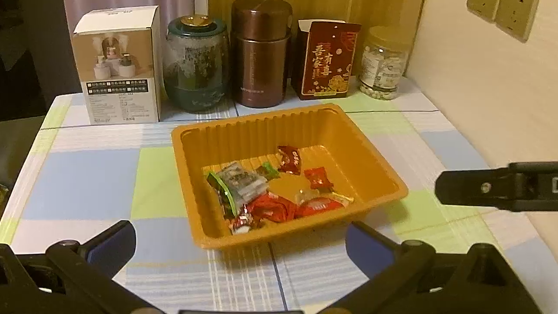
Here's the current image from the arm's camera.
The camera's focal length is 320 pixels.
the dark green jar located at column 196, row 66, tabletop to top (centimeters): 16.2
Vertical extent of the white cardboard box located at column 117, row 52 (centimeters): 18.9
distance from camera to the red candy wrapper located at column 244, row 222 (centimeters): 38.7
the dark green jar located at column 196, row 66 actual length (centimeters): 18.0
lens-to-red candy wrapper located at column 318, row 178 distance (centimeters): 46.2
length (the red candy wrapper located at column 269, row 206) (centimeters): 6.2
